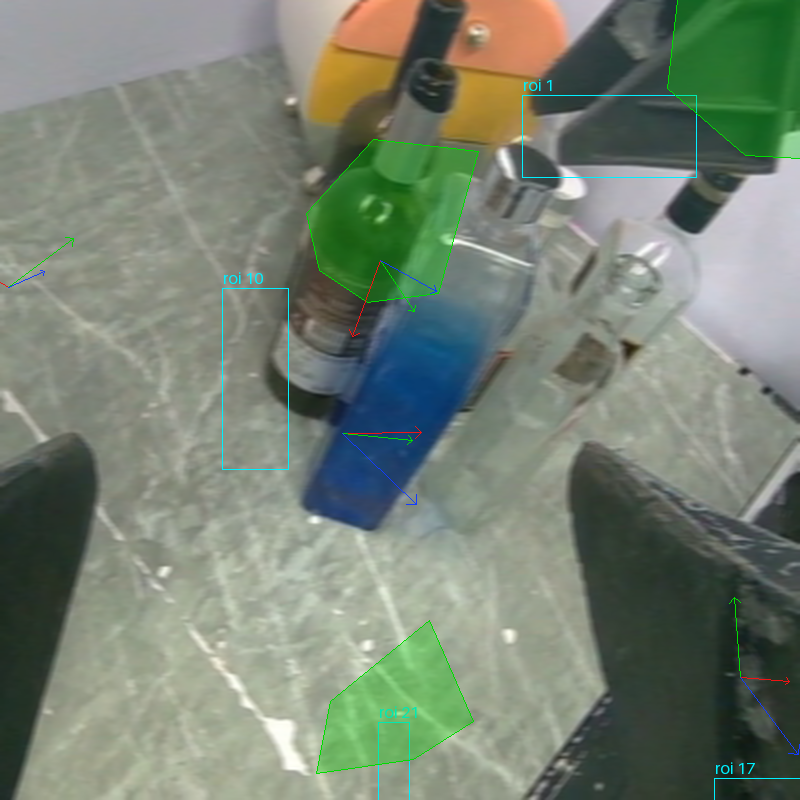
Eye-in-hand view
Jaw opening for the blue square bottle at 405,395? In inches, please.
2.3 inches wide.
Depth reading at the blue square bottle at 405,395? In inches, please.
The depth is 18.4 inches.
